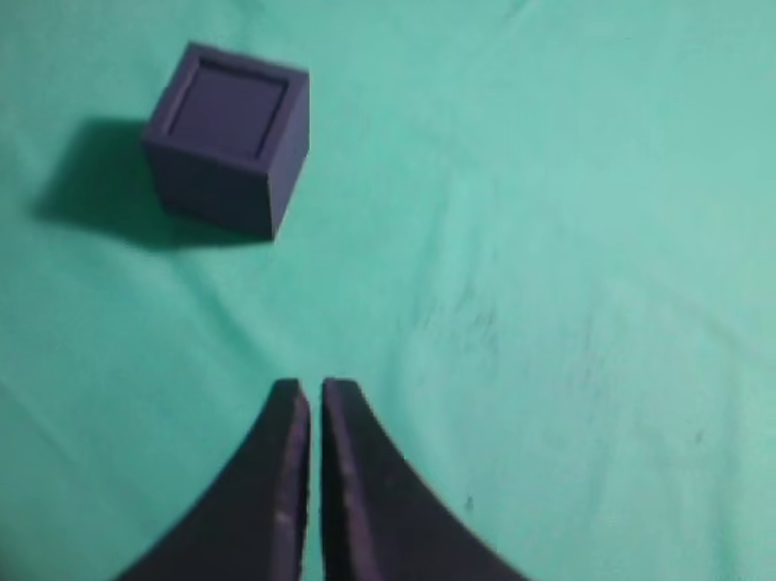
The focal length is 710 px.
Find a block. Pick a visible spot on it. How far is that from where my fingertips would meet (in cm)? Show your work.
Where the fingertips would meet: pixel (307, 373), depth ≈ 12.1 cm
Block: pixel (225, 109), depth ≈ 42.6 cm
Forward = object depth - fingertip depth = 42.6 - 12.1 = 30.5 cm
Right of the fingertips ≈ -5.2 cm
Down from the fingertips ≈ -9.4 cm
Total distance = sqrt(forward^2 + right^2 + down^2) = sqrt(30.5^2 + (-5.2)^2 + (-9.4)^2) = 32.3 cm
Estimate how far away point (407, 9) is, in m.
0.568
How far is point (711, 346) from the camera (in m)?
0.438
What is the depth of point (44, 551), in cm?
38.4
